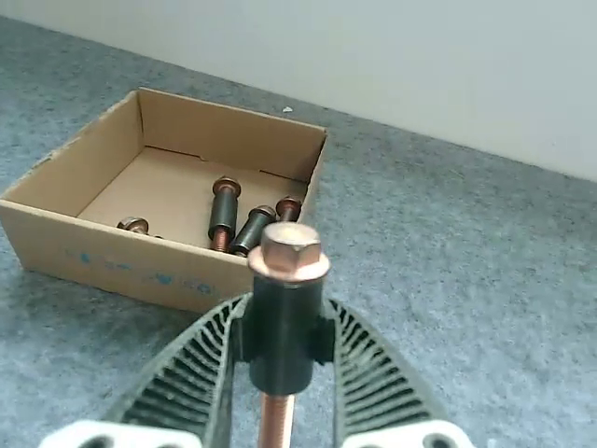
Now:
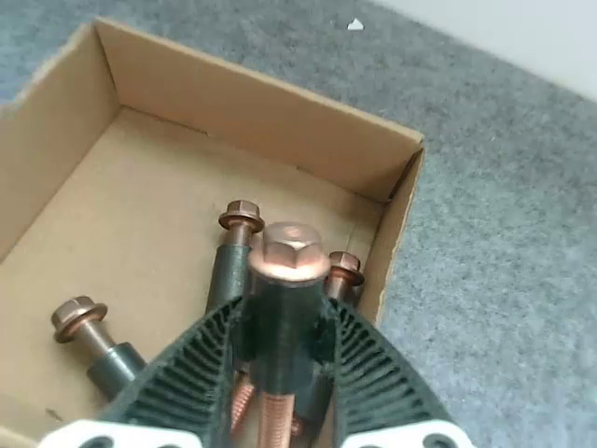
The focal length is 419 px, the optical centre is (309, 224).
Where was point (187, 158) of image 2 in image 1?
[188, 169]
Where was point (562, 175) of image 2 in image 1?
[425, 172]
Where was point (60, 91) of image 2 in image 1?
[118, 123]
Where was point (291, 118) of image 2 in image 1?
[252, 132]
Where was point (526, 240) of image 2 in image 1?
[405, 200]
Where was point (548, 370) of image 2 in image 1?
[425, 256]
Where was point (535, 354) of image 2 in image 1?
[417, 249]
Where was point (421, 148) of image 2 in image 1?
[325, 135]
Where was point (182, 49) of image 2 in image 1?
[189, 99]
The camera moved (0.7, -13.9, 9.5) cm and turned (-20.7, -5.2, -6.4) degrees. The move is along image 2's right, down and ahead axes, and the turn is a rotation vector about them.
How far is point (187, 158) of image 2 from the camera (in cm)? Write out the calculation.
In image 1: (188, 169)
Lens distortion: small
Corrected for the turn = (188, 169) rotated by (20.7, 5.2, 6.4) degrees = (232, -10)
Disparity in y = -10 - 158 = -168 px
Pixels from centre = -10 - 224 = -234 px
Depth = (focal length * move down - pixels from centre * move ahead) / disparity = (419 * (-13.9) - (-234) * 9.5) / (-168) = (-5824.1 - (-2223)) / (-168) = -3601.1 / (-168) = 21.4 cm
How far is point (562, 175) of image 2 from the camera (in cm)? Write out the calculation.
In image 1: (425, 172)
Lens distortion: small
Corrected for the turn = (425, 172) rotated by (20.7, 5.2, 6.4) degrees = (499, 17)
Disparity in y = 17 - 175 = -158 px
Pixels from centre = 17 - 224 = -207 px
Depth = (focal length * move down - pixels from centre * move ahead) / disparity = (419 * (-13.9) - (-207) * 9.5) / (-158) = (-5824.1 - (-1966.5)) / (-158) = -3857.6 / (-158) = 24.4 cm
